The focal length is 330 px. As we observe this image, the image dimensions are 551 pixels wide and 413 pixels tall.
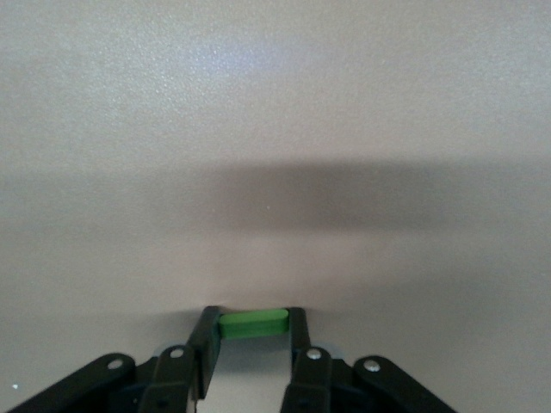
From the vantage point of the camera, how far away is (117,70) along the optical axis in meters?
0.14

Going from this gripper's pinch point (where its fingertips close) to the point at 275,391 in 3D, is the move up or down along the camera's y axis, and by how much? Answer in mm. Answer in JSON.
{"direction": "down", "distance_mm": 33}

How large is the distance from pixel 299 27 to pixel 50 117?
0.11m

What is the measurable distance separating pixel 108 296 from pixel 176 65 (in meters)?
0.11

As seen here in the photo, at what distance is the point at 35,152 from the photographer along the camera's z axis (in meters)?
0.14

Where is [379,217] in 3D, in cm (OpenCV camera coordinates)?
(4.5, 0.4, 14.7)

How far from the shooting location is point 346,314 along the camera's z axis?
0.16 meters

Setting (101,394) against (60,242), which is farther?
(60,242)

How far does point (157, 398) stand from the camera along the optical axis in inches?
3.51

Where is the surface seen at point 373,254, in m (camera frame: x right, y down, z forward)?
(0.043, 0.021, 0.150)

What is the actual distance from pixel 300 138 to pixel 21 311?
0.512 ft

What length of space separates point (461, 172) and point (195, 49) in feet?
0.40

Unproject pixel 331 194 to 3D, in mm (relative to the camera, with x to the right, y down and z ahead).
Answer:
(23, -6, 145)

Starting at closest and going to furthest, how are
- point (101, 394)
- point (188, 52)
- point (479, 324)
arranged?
1. point (101, 394)
2. point (188, 52)
3. point (479, 324)

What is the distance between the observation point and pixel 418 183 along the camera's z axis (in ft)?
0.47

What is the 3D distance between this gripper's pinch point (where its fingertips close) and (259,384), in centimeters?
2.9

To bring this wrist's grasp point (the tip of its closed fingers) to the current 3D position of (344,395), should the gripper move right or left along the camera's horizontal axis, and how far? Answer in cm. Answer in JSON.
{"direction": "right", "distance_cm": 3.2}

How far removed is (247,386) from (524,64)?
0.623ft

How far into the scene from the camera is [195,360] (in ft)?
0.39

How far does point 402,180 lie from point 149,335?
0.456ft

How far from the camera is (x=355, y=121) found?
13.8 cm

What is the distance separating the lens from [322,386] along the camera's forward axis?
9.5 centimetres

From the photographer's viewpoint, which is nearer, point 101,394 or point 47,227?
point 101,394

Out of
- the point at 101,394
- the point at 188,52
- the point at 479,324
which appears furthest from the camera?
the point at 479,324

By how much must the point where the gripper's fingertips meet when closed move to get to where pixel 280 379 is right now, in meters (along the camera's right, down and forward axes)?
(0.012, 0.026, 0.001)

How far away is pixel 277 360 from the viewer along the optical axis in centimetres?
16.3

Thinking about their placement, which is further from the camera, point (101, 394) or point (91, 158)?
point (91, 158)
